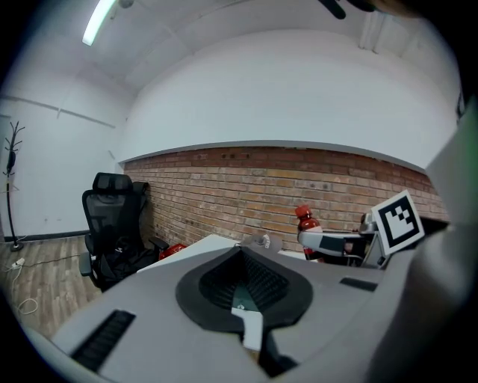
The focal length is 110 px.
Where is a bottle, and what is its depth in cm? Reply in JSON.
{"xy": [308, 222], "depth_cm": 18.7}
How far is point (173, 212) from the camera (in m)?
1.05
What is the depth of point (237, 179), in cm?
81.6
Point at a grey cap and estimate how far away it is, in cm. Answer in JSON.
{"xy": [267, 242], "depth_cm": 60.1}
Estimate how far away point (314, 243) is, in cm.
14.7
